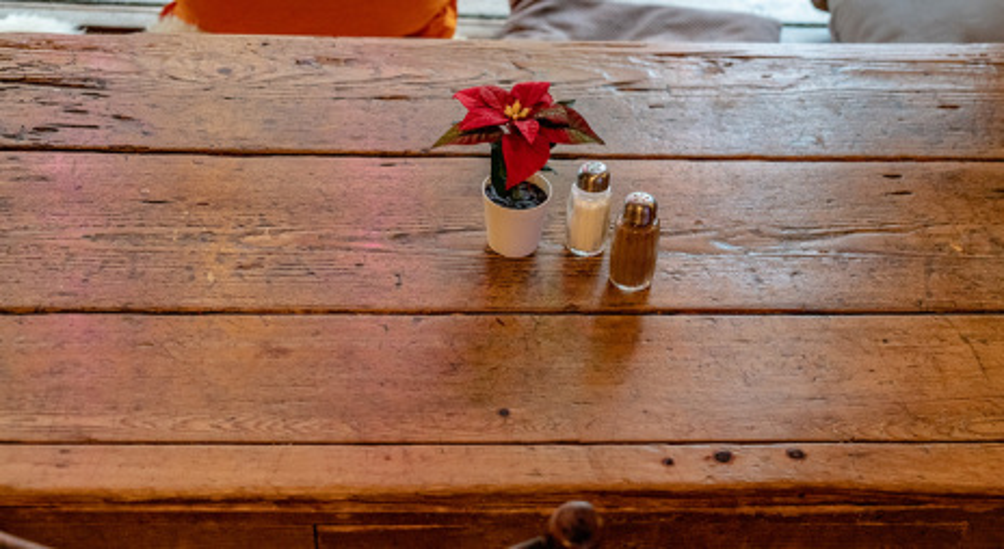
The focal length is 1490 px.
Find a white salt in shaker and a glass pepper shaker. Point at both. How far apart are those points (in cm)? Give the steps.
White salt in shaker: pixel (589, 210), depth ≈ 134.8 cm
Glass pepper shaker: pixel (635, 243), depth ≈ 132.0 cm
Offset in the image plane ≈ 4.9 cm
Depth offset = 134.8 - 132.0 = 2.8 cm
Distance = √(offset in the image plane² + depth offset²) = √(4.9² + 2.8²) = 5.6 cm
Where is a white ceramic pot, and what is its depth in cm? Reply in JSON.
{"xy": [516, 223], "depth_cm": 134.3}
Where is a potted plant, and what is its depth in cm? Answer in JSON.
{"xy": [516, 156], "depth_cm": 127.3}
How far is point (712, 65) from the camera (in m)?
1.638
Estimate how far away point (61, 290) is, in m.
1.316
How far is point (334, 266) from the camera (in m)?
1.352
